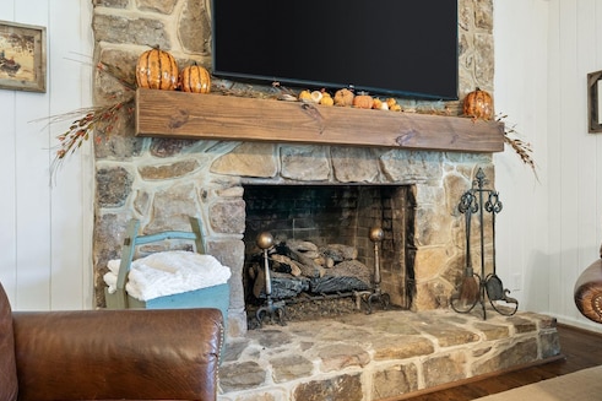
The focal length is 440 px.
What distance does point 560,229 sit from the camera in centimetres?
325

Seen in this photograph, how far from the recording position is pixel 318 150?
2.43 m

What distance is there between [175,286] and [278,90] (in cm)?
123

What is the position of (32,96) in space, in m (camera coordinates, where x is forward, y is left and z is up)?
(1.99, 1.19, 0.46)

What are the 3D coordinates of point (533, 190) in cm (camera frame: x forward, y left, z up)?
(331, -177, 7)

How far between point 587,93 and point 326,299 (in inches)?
92.5

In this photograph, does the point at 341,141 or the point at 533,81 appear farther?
the point at 533,81

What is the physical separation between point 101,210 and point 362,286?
5.29 ft

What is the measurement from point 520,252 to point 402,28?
186 centimetres

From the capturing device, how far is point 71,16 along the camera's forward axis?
2.06 m

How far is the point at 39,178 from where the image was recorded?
2.01 meters

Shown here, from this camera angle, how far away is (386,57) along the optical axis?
258cm

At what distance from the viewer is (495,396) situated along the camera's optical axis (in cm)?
206

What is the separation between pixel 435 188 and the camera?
2.78 metres

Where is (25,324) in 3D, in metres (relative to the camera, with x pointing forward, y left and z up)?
(1.23, 0.76, -0.34)

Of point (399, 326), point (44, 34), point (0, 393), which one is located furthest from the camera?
point (399, 326)

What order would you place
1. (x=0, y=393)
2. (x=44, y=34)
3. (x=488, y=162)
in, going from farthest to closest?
(x=488, y=162), (x=44, y=34), (x=0, y=393)

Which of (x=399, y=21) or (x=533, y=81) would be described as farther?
(x=533, y=81)

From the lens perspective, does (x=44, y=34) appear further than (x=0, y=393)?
Yes

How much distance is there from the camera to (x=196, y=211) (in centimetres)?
218

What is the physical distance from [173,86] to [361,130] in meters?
0.95

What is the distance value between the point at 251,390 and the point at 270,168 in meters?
1.07

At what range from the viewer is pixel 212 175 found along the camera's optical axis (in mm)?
2205
